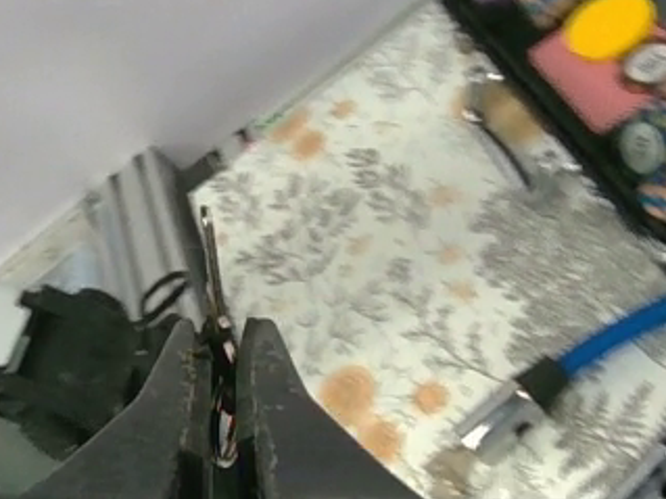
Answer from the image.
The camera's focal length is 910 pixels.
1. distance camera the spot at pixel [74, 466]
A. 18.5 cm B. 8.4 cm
B
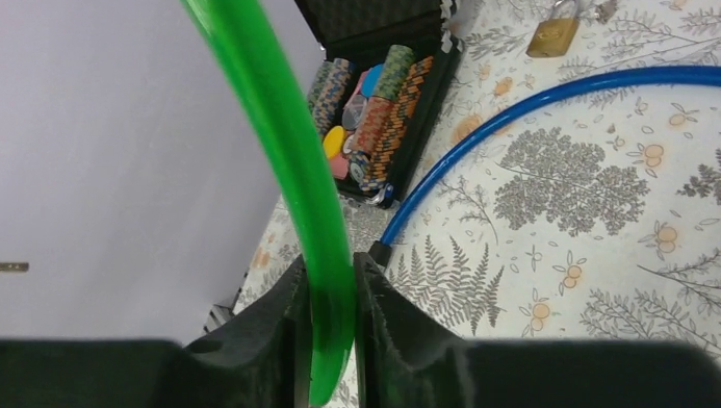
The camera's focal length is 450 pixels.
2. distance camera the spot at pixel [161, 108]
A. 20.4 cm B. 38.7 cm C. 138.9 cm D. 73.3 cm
D
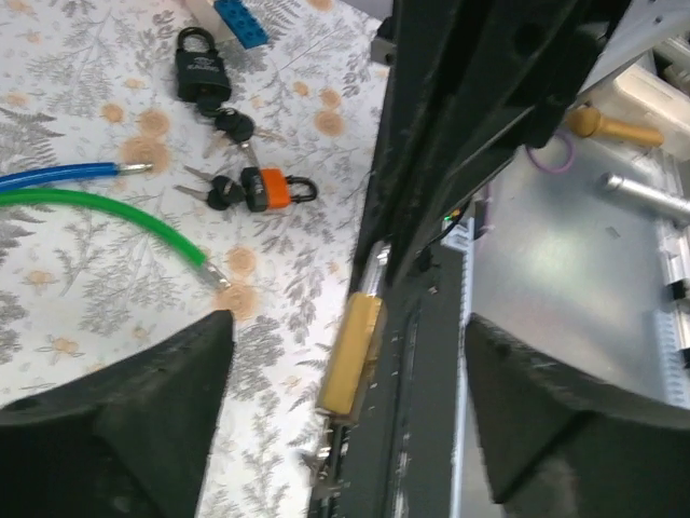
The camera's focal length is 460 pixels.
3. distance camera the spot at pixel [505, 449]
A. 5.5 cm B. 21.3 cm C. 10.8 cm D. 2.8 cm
C
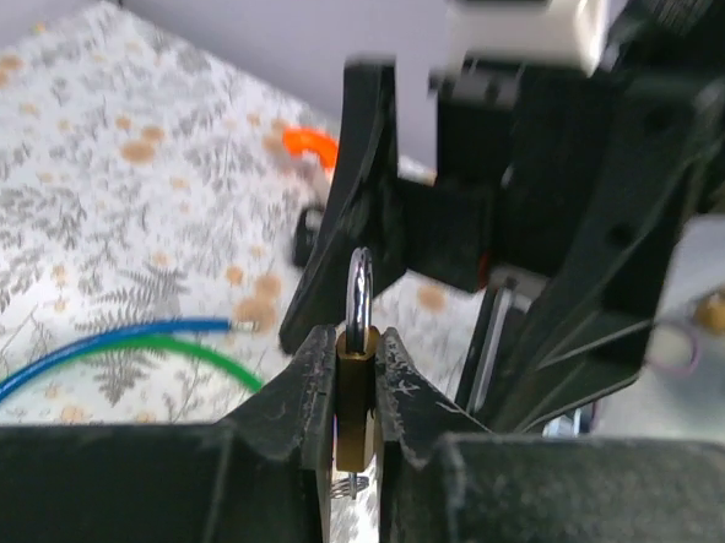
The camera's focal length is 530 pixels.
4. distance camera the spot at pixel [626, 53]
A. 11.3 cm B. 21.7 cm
B
